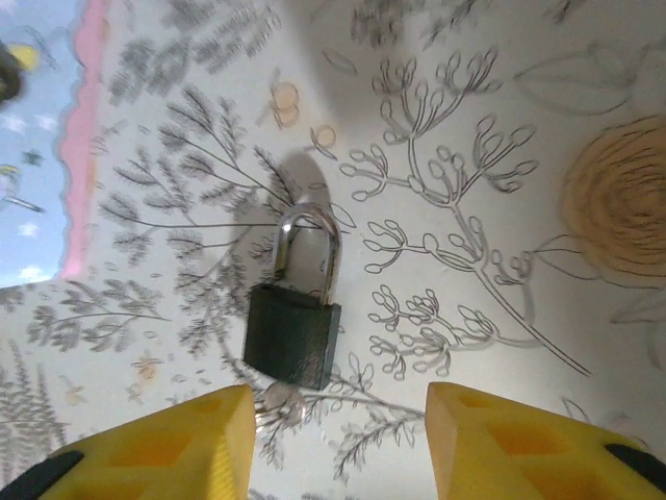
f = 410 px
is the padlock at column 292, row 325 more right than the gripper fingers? No.
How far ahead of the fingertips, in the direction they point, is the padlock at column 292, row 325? About 37 mm.
